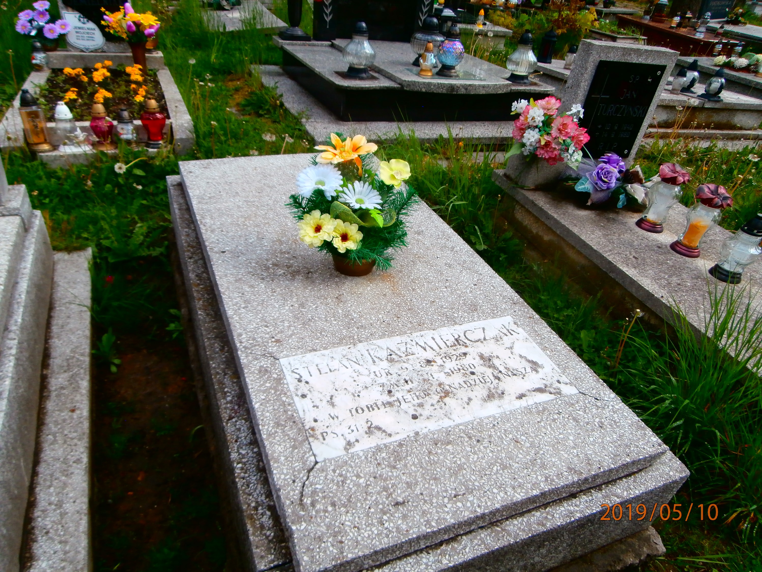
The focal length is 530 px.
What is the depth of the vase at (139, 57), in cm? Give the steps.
Opposite edges: (144, 41), (144, 73)
Physical span ≈ 23.9 cm
Apparent span = 73 − 41 = 32 px
Depth = focal length × physical span ÷ apparent span = 530 × 23.9 ÷ 32 = 395.8 cm
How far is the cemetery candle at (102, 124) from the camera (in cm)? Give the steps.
Opposite edges: (99, 103), (104, 150)
Physical span ≈ 24.7 cm
Apparent span = √((104 − 99)² + (150 − 103)²) = 47 px
Depth = focal length × physical span ÷ apparent span = 530 × 24.7 ÷ 47 = 278.5 cm
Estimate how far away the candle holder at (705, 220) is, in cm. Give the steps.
Opposite edges: (719, 185), (686, 256)
Physical span ≈ 28.5 cm
Apparent span = √((719 − 686)² + (256 − 185)²) = 78 px
Depth = focal length × physical span ÷ apparent span = 530 × 28.5 ÷ 78 = 193.7 cm
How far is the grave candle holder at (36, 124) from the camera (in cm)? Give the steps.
Opposite edges: (22, 88), (42, 152)
Physical span ≈ 33.7 cm
Apparent span = √((42 − 22)² + (152 − 88)²) = 67 px
Depth = focal length × physical span ÷ apparent span = 530 × 33.7 ÷ 67 = 266.6 cm
